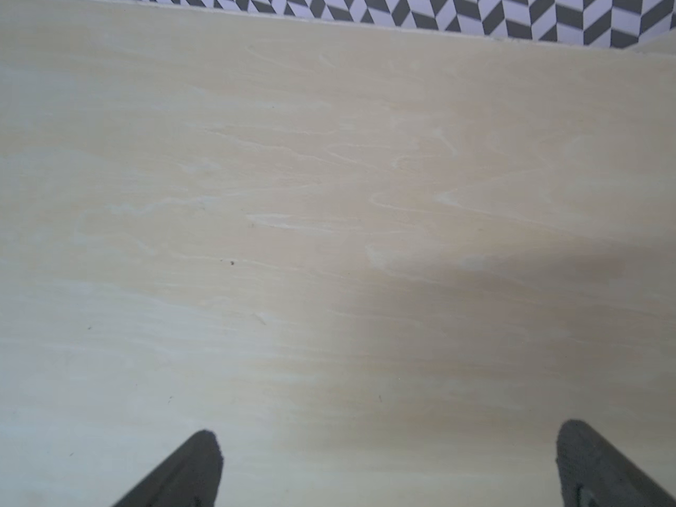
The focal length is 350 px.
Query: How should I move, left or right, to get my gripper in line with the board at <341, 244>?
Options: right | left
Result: left
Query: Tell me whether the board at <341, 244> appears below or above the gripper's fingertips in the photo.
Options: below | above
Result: above
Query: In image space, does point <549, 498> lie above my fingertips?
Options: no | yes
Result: no
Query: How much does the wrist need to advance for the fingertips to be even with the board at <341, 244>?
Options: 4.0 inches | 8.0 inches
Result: 4.0 inches
